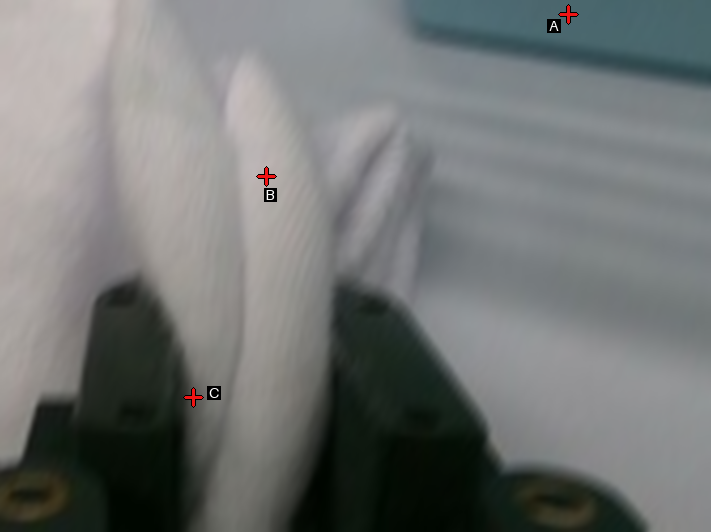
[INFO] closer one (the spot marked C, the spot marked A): spot marked C
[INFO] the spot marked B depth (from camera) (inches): 3.8
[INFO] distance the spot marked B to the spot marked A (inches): 2.7
